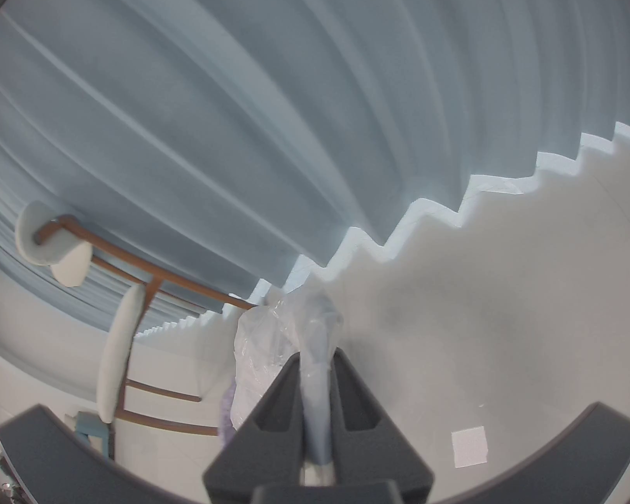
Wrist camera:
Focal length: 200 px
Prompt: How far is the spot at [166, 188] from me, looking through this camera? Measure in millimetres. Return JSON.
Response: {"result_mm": 389}

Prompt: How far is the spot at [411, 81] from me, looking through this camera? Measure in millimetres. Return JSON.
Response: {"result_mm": 230}

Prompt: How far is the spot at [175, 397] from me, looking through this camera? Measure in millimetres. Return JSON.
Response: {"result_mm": 621}

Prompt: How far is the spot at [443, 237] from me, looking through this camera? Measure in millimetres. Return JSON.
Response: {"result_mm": 445}

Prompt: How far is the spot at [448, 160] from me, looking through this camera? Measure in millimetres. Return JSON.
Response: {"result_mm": 339}

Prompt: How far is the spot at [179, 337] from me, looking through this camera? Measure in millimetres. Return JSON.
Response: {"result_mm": 1062}

